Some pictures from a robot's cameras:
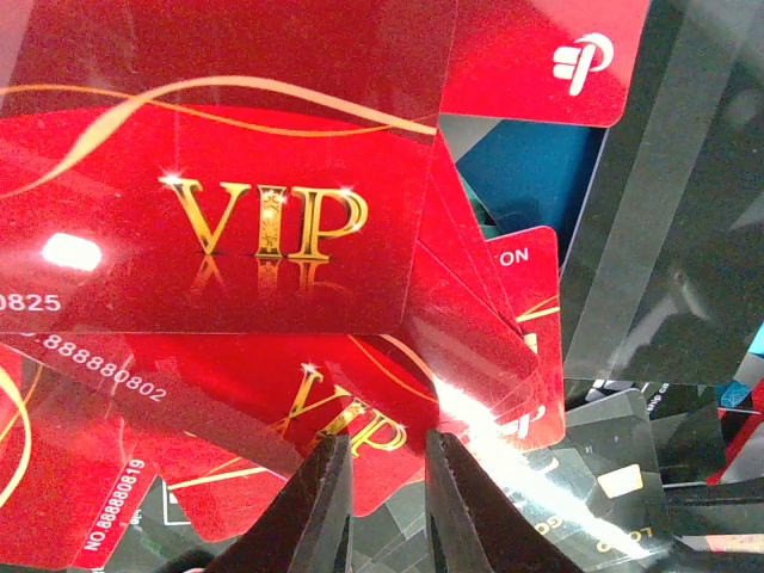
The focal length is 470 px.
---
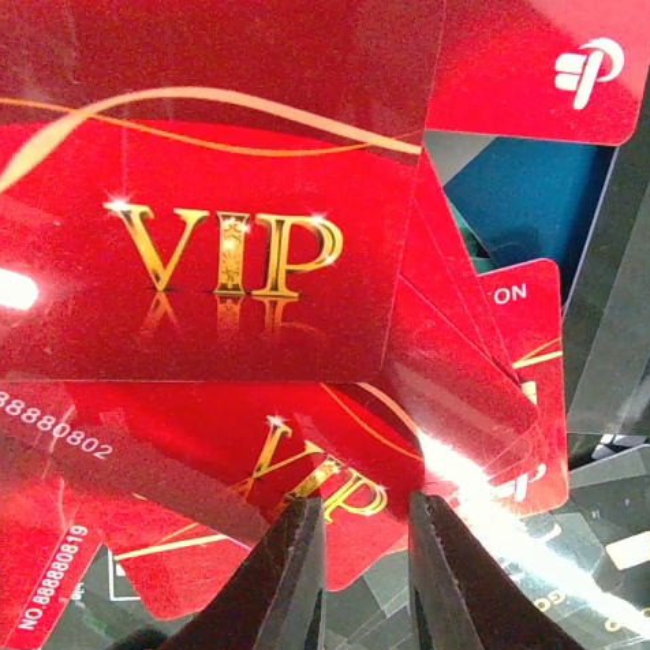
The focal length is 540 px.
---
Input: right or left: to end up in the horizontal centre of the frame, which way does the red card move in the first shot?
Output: Left.
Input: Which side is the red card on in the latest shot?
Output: Right.
